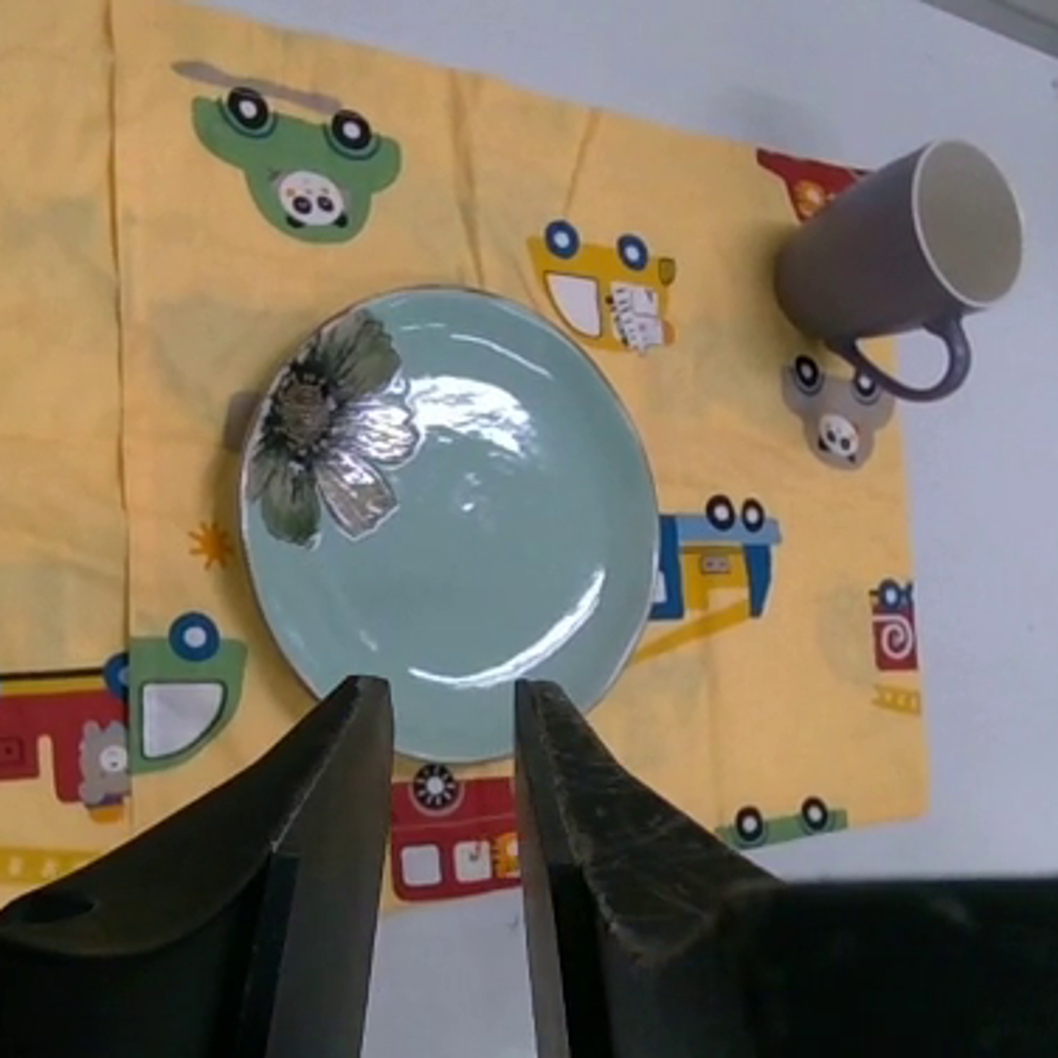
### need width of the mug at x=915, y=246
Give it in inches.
3.8 inches

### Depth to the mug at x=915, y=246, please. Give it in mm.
501 millimetres

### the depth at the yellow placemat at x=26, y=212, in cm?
39.9 centimetres

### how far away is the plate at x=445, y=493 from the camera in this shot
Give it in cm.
47.0 centimetres

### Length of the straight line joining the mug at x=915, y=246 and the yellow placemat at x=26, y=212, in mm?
379 millimetres

